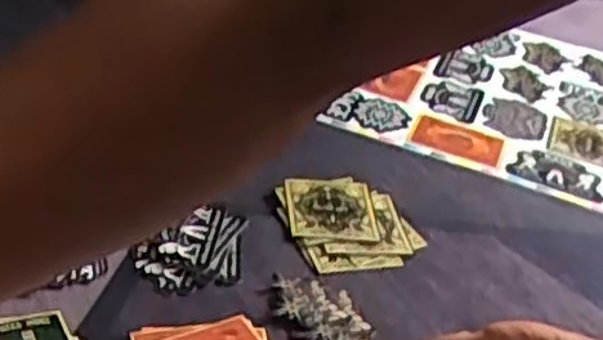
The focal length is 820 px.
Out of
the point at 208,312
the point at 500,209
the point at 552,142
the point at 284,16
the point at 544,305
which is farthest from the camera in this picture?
the point at 552,142

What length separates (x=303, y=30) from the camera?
0.29 meters

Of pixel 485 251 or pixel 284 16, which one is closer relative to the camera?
pixel 284 16

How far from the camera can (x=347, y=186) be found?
665mm

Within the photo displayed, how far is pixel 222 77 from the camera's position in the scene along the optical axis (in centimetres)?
28.1

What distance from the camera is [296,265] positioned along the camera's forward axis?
0.59m

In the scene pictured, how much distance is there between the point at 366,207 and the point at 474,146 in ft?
0.52

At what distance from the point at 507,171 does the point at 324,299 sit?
245mm

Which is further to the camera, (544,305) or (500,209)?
(500,209)

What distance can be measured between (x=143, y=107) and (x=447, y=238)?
41.6cm

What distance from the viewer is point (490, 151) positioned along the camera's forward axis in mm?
751

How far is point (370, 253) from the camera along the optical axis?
61.1cm

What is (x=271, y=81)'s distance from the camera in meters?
0.29

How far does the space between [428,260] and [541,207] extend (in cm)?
13.3

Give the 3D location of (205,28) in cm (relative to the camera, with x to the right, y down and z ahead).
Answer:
(-3.2, -4.6, 27.0)

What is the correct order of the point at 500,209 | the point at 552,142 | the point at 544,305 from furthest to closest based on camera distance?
the point at 552,142 → the point at 500,209 → the point at 544,305

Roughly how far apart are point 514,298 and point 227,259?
20.2cm

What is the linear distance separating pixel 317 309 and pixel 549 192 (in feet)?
0.87

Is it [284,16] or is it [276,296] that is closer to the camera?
[284,16]

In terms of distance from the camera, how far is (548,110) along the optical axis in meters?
0.83

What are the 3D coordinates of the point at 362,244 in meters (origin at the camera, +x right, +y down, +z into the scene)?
(0.044, 0.055, 0.615)

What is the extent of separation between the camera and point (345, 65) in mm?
298

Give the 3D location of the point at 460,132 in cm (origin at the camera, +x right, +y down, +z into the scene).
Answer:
(14.1, -3.4, 76.5)
